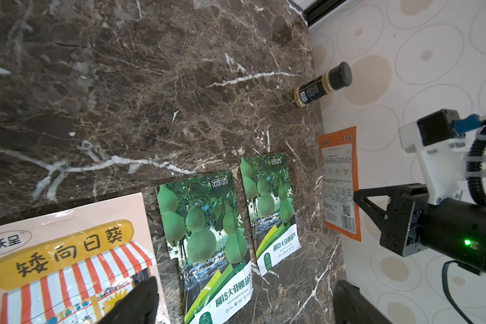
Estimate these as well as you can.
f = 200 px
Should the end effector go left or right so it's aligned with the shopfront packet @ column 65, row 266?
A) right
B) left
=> B
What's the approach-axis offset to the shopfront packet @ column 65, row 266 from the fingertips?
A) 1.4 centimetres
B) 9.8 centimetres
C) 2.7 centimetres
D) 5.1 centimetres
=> D
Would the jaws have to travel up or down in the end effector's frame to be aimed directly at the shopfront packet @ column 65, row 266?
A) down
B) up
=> A
